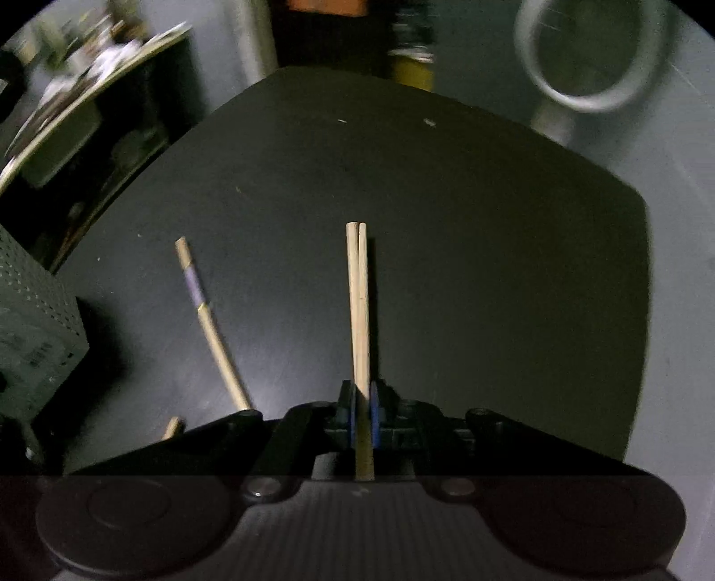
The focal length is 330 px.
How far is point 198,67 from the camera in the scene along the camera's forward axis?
2.399ft

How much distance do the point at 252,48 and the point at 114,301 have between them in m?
0.818

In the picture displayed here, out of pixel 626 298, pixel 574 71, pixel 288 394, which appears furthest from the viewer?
pixel 574 71

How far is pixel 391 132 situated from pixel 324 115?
0.074m

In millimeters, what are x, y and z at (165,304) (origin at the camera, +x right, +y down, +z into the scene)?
(-135, -5, 200)

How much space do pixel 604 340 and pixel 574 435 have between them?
2.82 inches

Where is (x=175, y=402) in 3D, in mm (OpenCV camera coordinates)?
(-111, 53, 171)

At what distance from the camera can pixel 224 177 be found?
0.253m

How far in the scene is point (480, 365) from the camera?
0.589 ft

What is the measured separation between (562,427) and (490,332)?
7.4 centimetres

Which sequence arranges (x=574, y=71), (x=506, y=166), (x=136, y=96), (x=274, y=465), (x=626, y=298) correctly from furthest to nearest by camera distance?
(x=136, y=96) → (x=574, y=71) → (x=506, y=166) → (x=626, y=298) → (x=274, y=465)

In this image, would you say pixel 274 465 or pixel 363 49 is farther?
pixel 363 49

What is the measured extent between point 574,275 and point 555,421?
107 millimetres

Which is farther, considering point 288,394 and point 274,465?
point 288,394

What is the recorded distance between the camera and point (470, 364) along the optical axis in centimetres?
18.0

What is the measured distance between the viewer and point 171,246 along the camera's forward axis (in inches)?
8.78

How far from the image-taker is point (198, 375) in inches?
7.02

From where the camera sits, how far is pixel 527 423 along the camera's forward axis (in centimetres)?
16.3

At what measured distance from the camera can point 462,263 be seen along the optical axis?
0.686 feet

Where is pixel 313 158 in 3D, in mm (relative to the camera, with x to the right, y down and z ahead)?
(-41, -129, 257)

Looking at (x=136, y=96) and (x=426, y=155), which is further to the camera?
(x=136, y=96)

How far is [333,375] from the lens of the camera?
17.7 cm

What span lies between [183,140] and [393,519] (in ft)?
1.261
